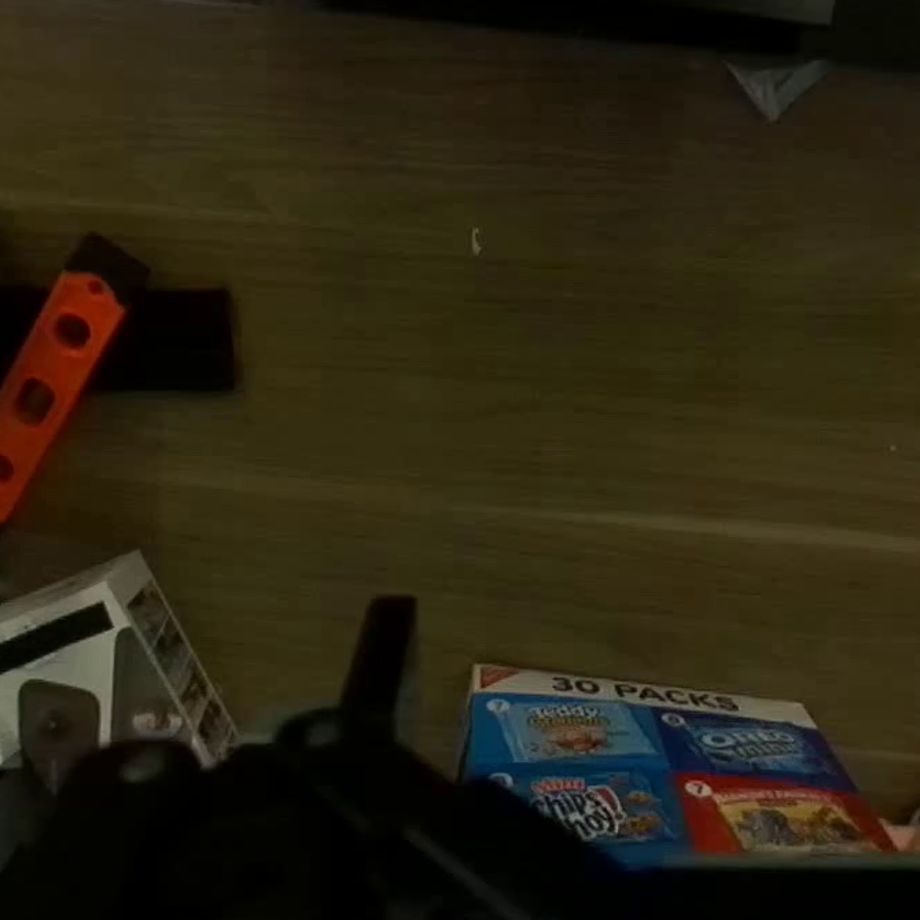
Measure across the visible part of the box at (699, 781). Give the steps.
Physical size: about 24.3 cm
Endpoints: (463, 754), (861, 800)
Size in the image = sqrt((861 - 463)^2 + (800 - 754)^2) = 401 px
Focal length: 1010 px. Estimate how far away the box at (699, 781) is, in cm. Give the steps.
Depth = focal length * physical size / size in the image = 1010 * 24.3 / 401 = 61.2 cm
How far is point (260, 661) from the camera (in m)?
0.722
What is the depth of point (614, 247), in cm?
62.6
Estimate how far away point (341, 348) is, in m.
0.651
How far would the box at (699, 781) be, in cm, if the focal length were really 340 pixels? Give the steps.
Depth = focal length * physical size / size in the image = 340 * 24.3 / 401 = 20.6 cm
